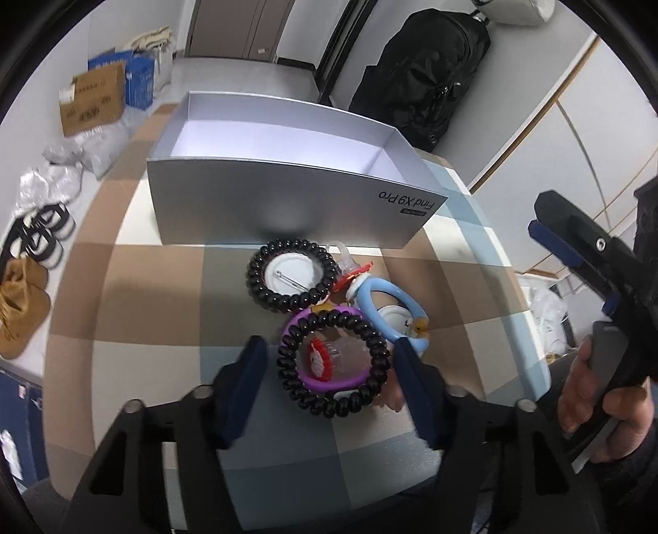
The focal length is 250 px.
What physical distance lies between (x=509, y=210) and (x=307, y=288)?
636 millimetres

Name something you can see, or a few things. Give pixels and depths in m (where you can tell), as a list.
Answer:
- purple ring (300, 316)
- open grey box (288, 206): 0.133 m
- light blue ring (387, 304)
- black coil hair tie (333, 362)

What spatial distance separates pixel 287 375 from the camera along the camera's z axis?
111 millimetres

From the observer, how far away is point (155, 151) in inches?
3.44

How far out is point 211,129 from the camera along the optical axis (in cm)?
15.7

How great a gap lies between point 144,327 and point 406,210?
0.17m

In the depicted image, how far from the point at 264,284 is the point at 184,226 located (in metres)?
0.06

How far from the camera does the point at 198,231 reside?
5.15 inches

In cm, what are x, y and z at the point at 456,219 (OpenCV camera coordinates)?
(15.2, -7.2, 26.8)

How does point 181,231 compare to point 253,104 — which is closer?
point 181,231

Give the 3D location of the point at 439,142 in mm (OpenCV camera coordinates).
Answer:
(263, -327, 495)

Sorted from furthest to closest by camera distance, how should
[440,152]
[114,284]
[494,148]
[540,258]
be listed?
[540,258] → [440,152] → [494,148] → [114,284]

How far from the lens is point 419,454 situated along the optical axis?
0.388ft

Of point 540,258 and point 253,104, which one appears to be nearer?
point 253,104

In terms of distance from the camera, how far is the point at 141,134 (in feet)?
0.55

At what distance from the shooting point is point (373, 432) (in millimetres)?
119

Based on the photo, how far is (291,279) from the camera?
148 millimetres
